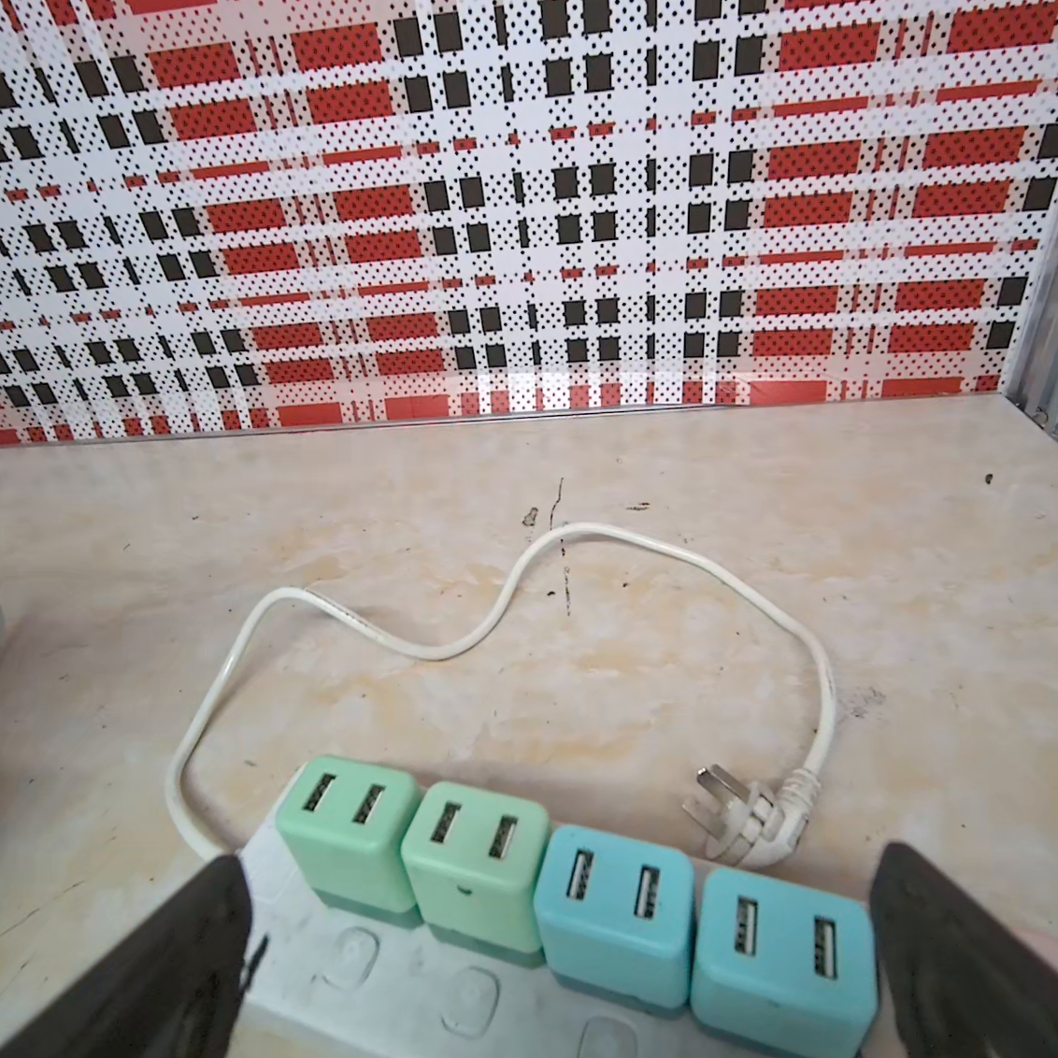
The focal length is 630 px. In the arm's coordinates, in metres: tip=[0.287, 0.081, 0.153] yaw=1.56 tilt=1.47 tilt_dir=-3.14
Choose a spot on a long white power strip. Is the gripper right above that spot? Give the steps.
Long white power strip: at (420, 1005)
Where the gripper would land: below the image
Error right in the image ≈ -0.048 m
Error up in the image ≈ 0.035 m
Image right, in the arm's axes = (cos(yaw), sin(yaw)) = (cos(1.56), sin(1.56)) = (0.011, 1.000)
Image up, in the arm's axes = (-sin(yaw), cos(yaw)) = (-1.000, 0.011)
Move = error right × image right + error up × image up = -0.048 × (0.011, 1.000) + 0.035 × (-1.000, 0.011) = (-0.036, -0.048) m
Goal = tip + move = (0.287, 0.081) + (-0.036, -0.048) = (0.251, 0.033) m
Distance to move = √((-0.036)² + (-0.048)²) = 0.060 m
Lined up (within 0.02 m)? 0.060 ≥ 0.02, so no
